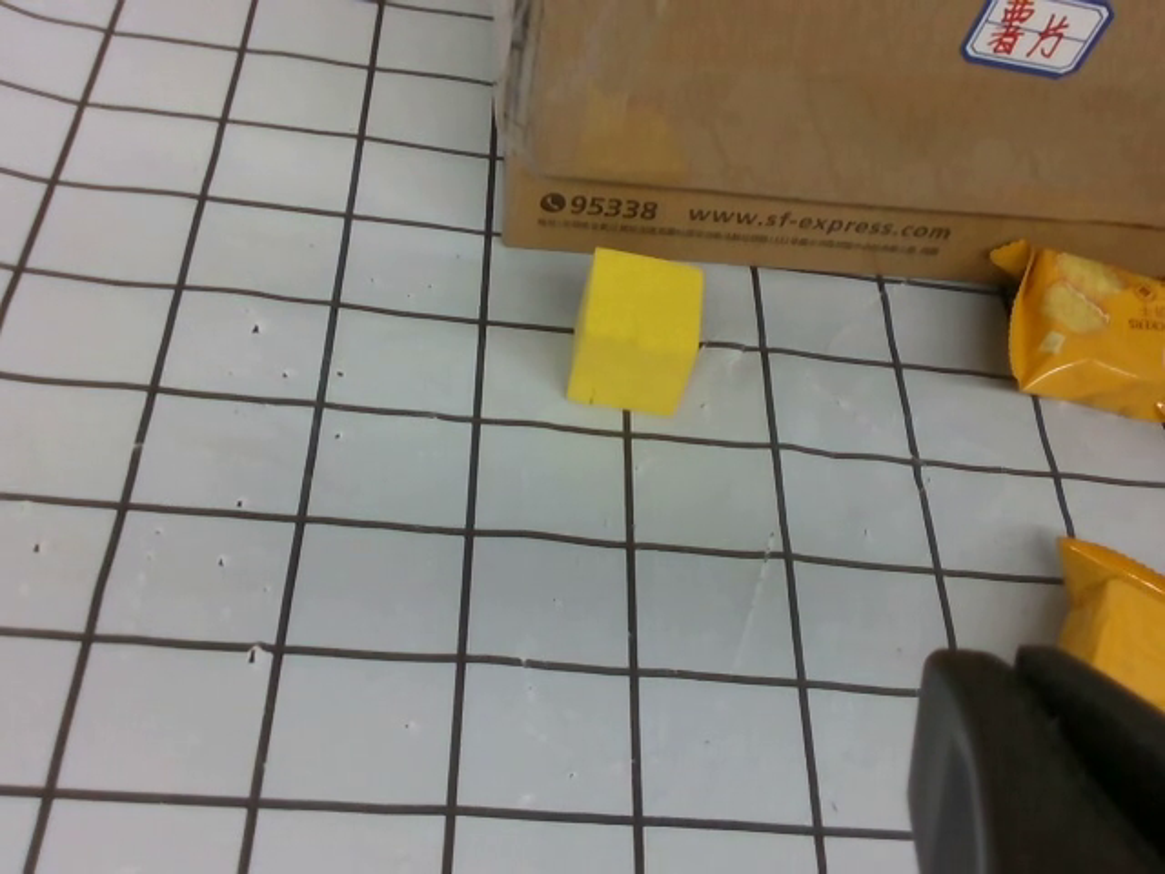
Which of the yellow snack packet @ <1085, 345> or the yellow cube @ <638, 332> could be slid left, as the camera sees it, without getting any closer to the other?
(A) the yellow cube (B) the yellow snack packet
A
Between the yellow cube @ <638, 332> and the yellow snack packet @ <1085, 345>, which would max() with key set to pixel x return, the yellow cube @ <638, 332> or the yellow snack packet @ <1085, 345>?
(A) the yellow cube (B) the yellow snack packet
B
